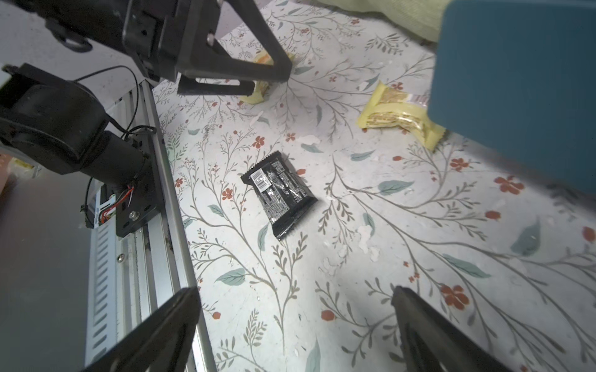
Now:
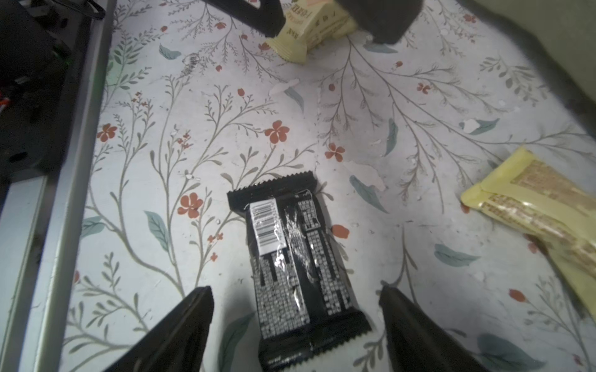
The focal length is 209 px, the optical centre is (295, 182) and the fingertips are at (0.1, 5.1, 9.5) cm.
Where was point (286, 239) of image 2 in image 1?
[270, 181]
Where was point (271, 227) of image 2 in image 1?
[262, 179]
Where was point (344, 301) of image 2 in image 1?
[303, 194]
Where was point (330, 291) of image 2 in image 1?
[295, 193]
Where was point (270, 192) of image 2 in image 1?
[258, 167]
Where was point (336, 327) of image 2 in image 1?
[304, 207]
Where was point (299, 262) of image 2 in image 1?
[279, 188]
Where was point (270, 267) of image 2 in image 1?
[267, 195]
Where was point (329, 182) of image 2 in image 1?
[291, 152]
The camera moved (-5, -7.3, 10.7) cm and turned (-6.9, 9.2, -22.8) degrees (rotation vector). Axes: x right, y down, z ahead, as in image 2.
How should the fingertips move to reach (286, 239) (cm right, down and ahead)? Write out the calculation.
In image 1: (270, 181)
Lens distortion: small
With the camera's turn undone = (270, 181) rotated by (6.9, -9.2, 22.8) degrees = (243, 139)
Shift in y = 139 - 239 = -100 px
Pixels from centre = 139 - 182 = -43 px
Depth = (focal length * move down - pixels from centre * move ahead) / shift = (209 * (-7.3) - (-43) * 10.7) / (-100) = (-1525.7 - (-460.1)) / (-100) = -1065.6 / (-100) = 10.7 cm
Right of the camera: about -0.5 cm
Down from the camera: about 2.7 cm
From the fingertips = (right, down, depth) - fingertips = (-0.5, 2.7, 10.7) - (0.1, 5.1, 9.5) = (-0.6, -2.4, 1.2) cm
Would the fingertips close on that exact spot? no
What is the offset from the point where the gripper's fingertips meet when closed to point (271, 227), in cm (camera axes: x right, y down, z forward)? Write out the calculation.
In image 1: (262, 179)
Lens distortion: small
With the camera's turn undone = (262, 179) rotated by (6.9, -9.2, 22.8) degrees = (236, 134)
Shift in y = 134 - 227 = -93 px
Pixels from centre = 134 - 182 = -48 px
Depth = (focal length * move down - pixels from centre * move ahead) / shift = (209 * (-7.3) - (-48) * 10.7) / (-93) = (-1525.7 - (-513.6)) / (-93) = -1012.1 / (-93) = 10.9 cm
Right of the camera: about -1.2 cm
Down from the camera: about 2.2 cm
From the fingertips = (right, down, depth) - fingertips = (-1.2, 2.2, 10.9) - (0.1, 5.1, 9.5) = (-1.3, -2.9, 1.4) cm
Would the fingertips close on that exact spot? no
